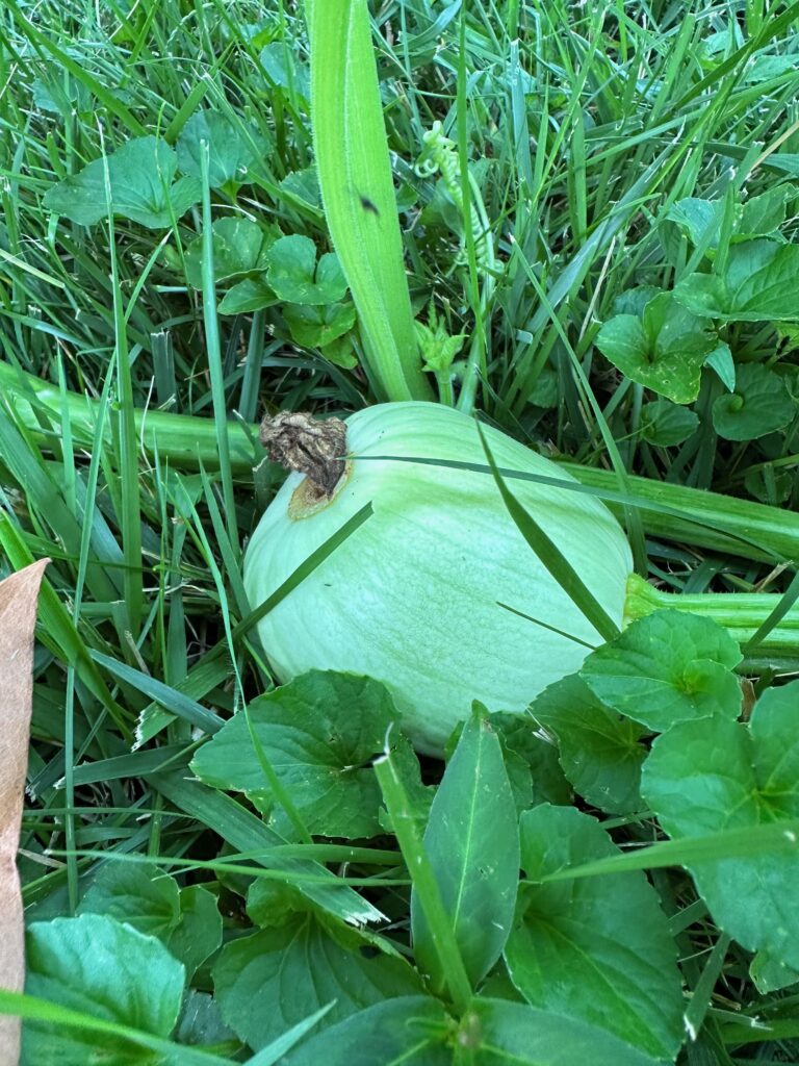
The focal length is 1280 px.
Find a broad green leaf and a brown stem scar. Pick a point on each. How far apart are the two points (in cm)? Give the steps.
Broad green leaf: pixel (470, 855), depth: about 25.2 cm
Brown stem scar: pixel (307, 447), depth: about 33.6 cm
Gap across the image: about 9.4 cm
Depth gap = 33.6 - 25.2 = 8.4 cm
Distance = sqrt(gap across the image^2 + depth gap^2) = sqrt(9.4^2 + 8.4^2) = 12.6 cm
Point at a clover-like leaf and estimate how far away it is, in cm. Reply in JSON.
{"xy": [592, 938], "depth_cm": 25.8}
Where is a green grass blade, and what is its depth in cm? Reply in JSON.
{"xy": [550, 556], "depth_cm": 29.0}
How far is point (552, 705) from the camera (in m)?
0.30
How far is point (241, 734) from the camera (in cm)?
30.1
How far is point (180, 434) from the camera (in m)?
0.40
